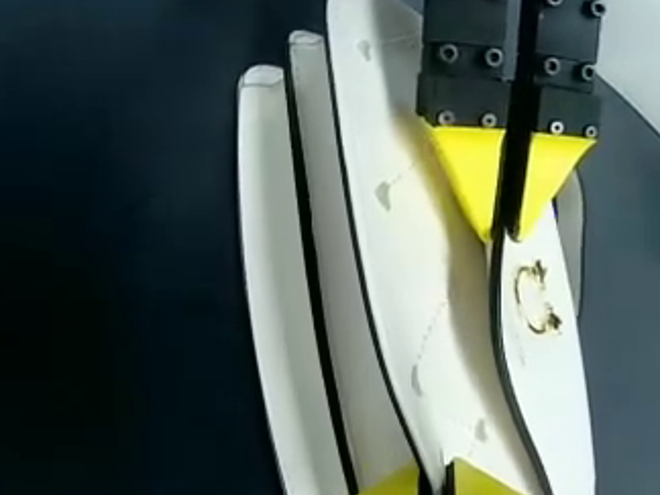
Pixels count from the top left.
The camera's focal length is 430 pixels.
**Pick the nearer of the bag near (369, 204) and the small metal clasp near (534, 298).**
bag

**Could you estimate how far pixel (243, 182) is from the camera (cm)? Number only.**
14.9

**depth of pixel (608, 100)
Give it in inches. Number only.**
15.7

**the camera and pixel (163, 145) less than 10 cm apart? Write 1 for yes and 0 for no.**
0

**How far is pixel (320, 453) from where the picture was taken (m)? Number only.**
0.136

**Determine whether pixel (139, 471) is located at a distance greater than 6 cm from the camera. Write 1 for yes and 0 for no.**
1

